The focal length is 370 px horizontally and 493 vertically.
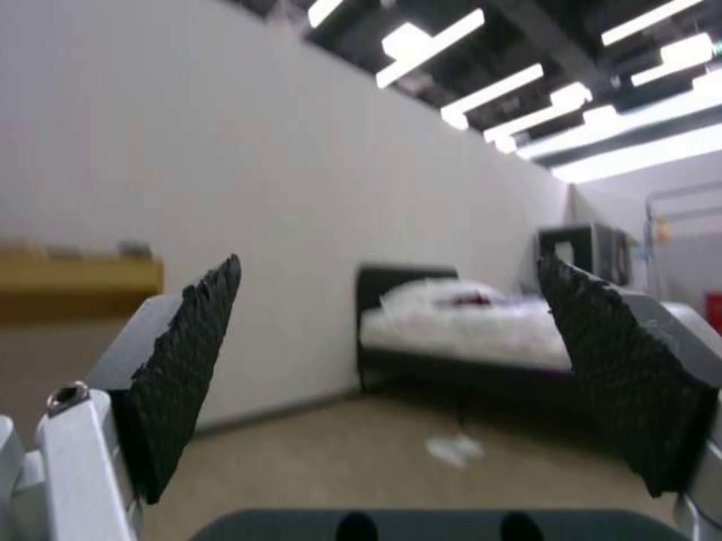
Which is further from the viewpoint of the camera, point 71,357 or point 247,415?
point 247,415

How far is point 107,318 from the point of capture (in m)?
1.894

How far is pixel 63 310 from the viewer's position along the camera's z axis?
5.787ft

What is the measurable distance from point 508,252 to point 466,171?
3.737 feet

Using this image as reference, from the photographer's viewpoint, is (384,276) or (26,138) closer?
(26,138)

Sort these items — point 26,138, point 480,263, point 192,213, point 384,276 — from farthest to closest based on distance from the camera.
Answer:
point 480,263 → point 384,276 → point 192,213 → point 26,138

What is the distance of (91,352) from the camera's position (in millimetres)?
1926

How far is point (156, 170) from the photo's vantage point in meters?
2.078

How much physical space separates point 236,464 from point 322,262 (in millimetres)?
1292

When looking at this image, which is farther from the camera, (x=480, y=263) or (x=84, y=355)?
(x=480, y=263)

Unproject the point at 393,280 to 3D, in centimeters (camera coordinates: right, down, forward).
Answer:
(29.4, 4.8, 332.8)

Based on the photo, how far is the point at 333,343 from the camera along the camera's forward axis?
113.63 inches

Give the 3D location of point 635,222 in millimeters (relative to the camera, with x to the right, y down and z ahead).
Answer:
(4014, -568, 5343)

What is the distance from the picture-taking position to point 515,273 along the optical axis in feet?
15.956

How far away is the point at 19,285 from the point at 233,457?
109.6 centimetres

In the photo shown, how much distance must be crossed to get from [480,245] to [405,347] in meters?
2.074

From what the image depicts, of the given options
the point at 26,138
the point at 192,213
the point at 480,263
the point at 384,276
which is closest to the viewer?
the point at 26,138

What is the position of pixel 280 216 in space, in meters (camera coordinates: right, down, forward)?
(-0.572, -0.301, 2.601)

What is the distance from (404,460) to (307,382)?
1.064 m

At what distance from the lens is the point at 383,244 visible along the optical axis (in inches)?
128.82

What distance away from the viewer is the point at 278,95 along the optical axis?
8.523ft

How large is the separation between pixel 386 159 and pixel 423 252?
0.782 metres

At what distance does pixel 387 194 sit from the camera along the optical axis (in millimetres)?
3313
